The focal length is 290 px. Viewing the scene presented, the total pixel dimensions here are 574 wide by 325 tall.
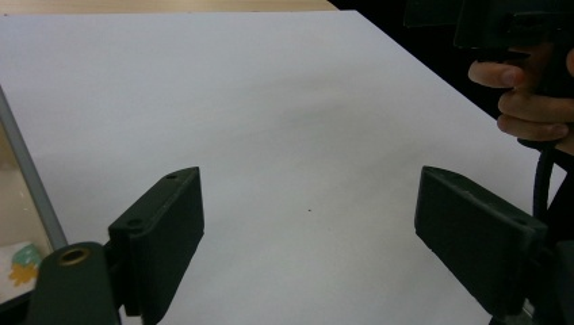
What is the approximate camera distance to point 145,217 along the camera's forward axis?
2.51 inches

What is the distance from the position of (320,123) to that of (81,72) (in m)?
0.255

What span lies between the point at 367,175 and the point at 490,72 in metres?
0.148

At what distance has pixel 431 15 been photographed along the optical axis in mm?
219

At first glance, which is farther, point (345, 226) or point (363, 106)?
point (363, 106)

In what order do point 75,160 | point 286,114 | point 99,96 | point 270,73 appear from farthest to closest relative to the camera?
point 270,73
point 286,114
point 99,96
point 75,160

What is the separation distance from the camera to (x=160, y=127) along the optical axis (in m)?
0.274

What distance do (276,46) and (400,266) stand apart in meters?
0.342

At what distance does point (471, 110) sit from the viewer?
0.523 metres

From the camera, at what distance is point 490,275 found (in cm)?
6.4

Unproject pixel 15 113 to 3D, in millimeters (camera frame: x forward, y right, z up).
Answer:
(236, -219, 40)

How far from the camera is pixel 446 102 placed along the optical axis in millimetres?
512

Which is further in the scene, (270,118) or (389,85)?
(389,85)

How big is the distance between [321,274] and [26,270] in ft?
0.620

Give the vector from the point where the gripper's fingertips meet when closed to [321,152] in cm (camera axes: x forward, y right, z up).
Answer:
(21.2, 2.8, 1.9)

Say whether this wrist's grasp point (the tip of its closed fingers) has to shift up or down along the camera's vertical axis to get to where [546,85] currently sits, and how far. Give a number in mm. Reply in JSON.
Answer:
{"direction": "up", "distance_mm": 62}

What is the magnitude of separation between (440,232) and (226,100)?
0.287 metres

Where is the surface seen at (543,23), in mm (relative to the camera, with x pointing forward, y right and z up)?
(141, 124, 67)

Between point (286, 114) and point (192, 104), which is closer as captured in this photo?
point (192, 104)

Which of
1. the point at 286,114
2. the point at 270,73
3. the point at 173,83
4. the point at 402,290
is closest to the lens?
the point at 402,290

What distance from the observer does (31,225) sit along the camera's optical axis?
0.613 ft

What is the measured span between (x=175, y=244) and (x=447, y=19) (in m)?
0.246

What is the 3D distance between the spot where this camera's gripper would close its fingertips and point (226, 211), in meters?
0.146

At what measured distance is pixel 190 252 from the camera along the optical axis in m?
0.080

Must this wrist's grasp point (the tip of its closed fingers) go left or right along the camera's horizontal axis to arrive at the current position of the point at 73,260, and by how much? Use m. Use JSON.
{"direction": "left", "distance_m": 0.052}

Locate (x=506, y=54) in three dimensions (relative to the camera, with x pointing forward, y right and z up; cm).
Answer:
(22.2, 16.8, 8.2)

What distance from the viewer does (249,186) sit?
10.50 inches
